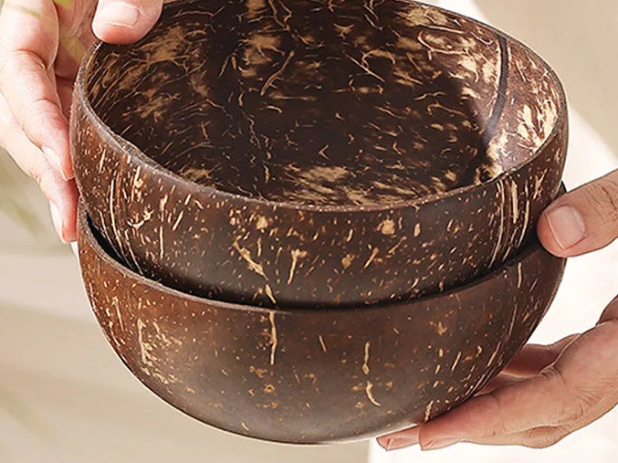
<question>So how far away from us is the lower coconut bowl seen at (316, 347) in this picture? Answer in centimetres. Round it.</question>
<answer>around 46 cm</answer>
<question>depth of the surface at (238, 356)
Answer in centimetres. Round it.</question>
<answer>around 47 cm</answer>
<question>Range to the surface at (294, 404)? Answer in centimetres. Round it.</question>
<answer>around 48 cm</answer>
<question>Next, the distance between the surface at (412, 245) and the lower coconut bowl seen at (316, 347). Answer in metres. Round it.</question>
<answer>around 0.04 m</answer>
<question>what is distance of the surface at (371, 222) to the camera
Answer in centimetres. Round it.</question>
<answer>around 45 cm</answer>
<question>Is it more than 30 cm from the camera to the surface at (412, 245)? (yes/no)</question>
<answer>yes</answer>
